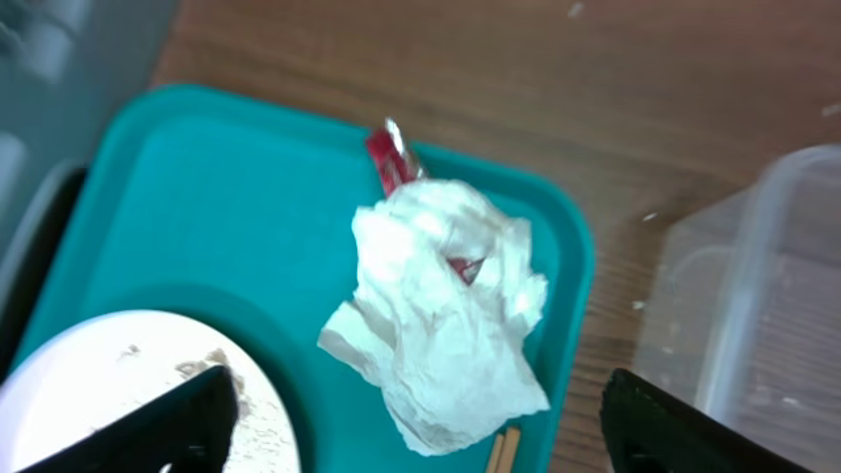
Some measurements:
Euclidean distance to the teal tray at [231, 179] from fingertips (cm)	22.0
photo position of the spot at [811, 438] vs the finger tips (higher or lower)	lower
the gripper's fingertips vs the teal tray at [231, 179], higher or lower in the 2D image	lower
